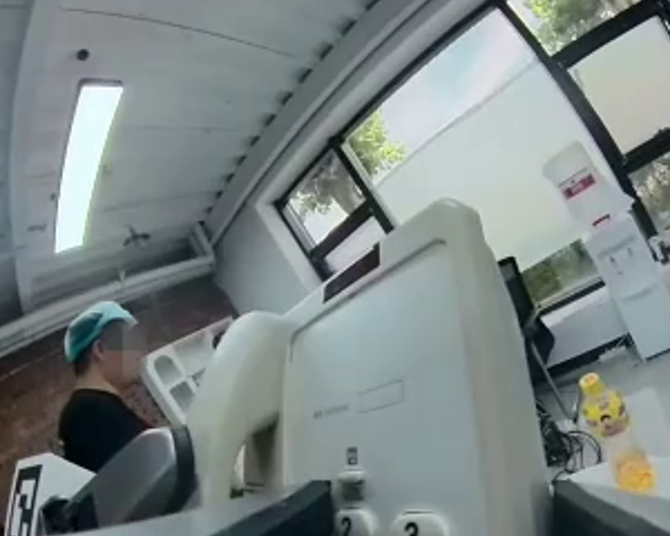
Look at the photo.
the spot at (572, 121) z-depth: 2.0 m.
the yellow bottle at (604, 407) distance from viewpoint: 0.4 m.
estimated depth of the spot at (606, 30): 1.7 m.
